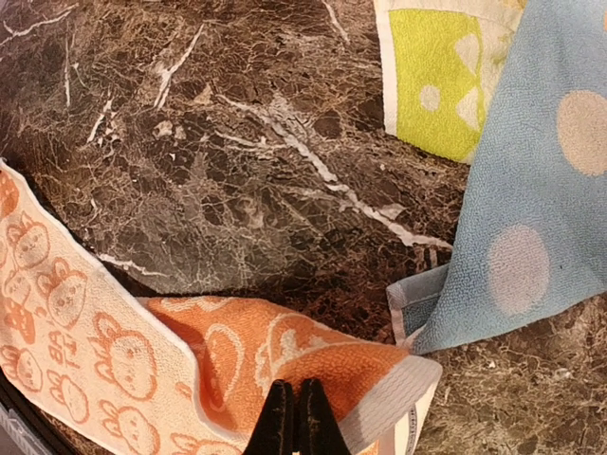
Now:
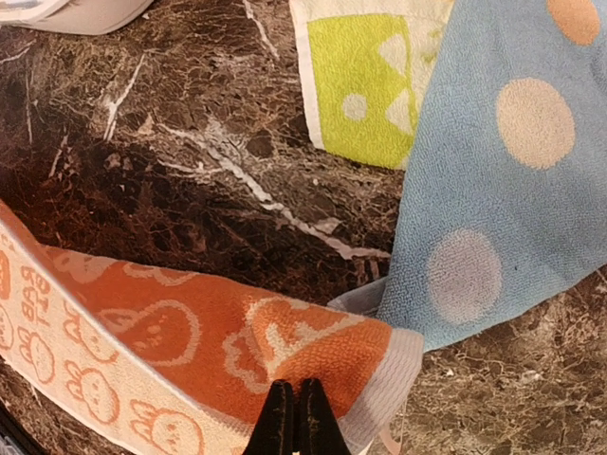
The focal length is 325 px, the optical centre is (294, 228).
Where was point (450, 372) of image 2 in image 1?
[492, 364]
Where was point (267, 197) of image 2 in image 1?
[333, 178]
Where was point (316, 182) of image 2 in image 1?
[383, 167]
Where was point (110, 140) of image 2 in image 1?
[161, 108]
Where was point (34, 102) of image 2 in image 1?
[74, 65]
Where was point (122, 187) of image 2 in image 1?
[173, 156]
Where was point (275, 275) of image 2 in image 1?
[335, 257]
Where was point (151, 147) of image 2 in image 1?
[208, 117]
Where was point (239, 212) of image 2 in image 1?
[302, 191]
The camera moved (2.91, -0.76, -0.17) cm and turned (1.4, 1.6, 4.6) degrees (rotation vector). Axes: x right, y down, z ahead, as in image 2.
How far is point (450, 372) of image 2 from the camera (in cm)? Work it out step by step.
Same point in image 1: (492, 364)
Lens distortion: too large to triangulate
Depth by eye ~ 15.7 cm
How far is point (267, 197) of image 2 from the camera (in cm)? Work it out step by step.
Same point in image 1: (333, 178)
Lens distortion: small
With the camera's turn undone = (333, 178) rotated by (-1.4, -1.6, -4.6) degrees = (320, 184)
Disparity in x = 320 - 267 = 53 px
Pixels from centre = 320 - 294 = 26 px
Depth = (focal length * move right - pixels from centre * move ahead) / disparity = (325 * 2.91 - 26 * (-0.17)) / 53 = (945.75 - (-4.42)) / 53 = 950.17 / 53 = 17.9 cm
